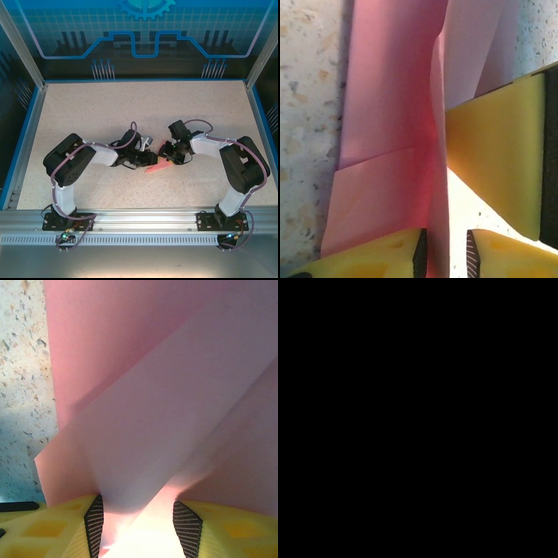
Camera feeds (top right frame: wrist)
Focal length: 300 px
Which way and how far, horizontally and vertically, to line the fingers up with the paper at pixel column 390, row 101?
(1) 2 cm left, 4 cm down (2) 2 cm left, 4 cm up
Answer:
(2)
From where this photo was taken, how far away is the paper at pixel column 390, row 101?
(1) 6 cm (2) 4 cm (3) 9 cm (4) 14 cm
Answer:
(3)
